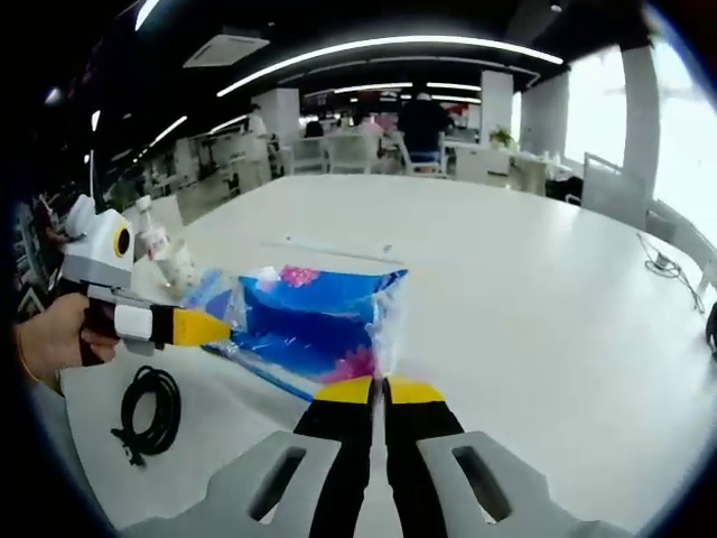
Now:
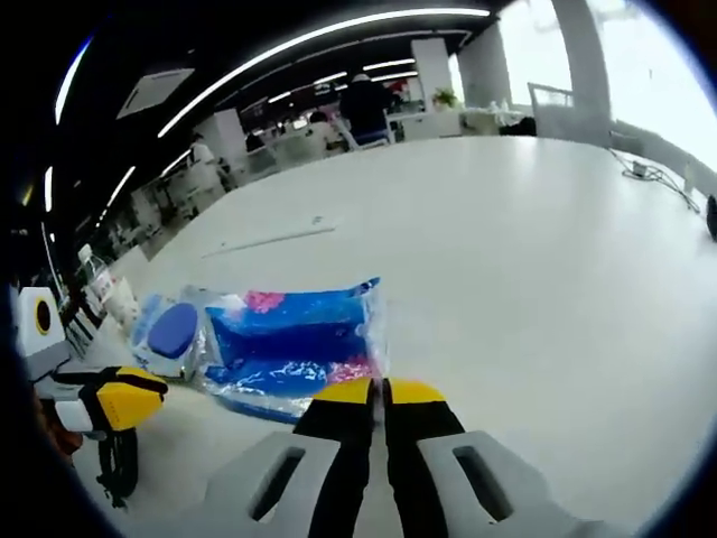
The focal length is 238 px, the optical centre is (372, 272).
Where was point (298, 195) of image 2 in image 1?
[362, 210]
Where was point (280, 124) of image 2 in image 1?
[337, 117]
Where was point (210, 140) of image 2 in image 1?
[266, 114]
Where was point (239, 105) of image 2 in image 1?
[302, 88]
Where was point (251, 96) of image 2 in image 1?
[317, 83]
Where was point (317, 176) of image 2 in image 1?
[379, 194]
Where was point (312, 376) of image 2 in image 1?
hidden
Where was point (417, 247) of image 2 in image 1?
[467, 300]
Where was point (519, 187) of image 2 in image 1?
[552, 264]
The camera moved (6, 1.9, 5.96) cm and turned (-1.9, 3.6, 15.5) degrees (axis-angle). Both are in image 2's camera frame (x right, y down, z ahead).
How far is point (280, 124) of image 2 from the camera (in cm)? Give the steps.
Match in image 1: (337, 117)
Lens distortion: too large to triangulate
Depth ≈ 262.1 cm
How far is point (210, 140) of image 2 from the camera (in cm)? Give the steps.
Match in image 1: (266, 114)
Lens distortion: too large to triangulate
Depth ≈ 375.6 cm
